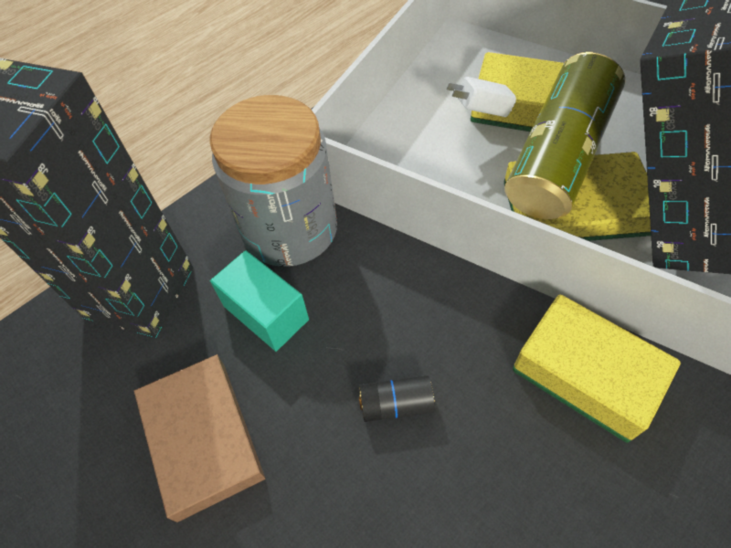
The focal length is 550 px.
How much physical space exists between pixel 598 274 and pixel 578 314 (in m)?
0.03

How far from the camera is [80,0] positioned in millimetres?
1931

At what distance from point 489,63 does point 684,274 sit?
0.27 m

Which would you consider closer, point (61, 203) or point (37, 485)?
point (61, 203)

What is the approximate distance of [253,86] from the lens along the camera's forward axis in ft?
5.42

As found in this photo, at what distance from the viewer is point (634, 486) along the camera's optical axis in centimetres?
36.5

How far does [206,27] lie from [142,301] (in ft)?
5.50

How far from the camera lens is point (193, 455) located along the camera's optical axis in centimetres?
36.7

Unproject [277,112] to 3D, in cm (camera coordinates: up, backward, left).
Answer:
(11.7, -39.8, 6.4)

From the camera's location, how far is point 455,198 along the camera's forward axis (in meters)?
0.41

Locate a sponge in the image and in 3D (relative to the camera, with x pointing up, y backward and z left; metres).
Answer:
(597, 368), at (-0.064, -0.373, -0.157)

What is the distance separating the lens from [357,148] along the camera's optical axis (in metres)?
0.54

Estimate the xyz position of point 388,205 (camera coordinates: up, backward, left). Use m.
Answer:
(0.057, -0.463, -0.020)

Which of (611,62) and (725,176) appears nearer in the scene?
(725,176)

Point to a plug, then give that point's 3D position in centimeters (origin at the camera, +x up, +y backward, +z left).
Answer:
(483, 96), at (15.4, -47.6, -10.2)

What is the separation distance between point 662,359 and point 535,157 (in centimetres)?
16.8

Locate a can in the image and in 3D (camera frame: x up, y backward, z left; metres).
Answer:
(566,136), at (0.103, -0.413, -0.151)

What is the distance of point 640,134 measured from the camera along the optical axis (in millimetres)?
529

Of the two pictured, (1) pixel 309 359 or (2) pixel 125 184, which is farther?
(1) pixel 309 359

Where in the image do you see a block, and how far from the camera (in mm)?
[260,300], 403 mm

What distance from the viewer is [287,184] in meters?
0.38
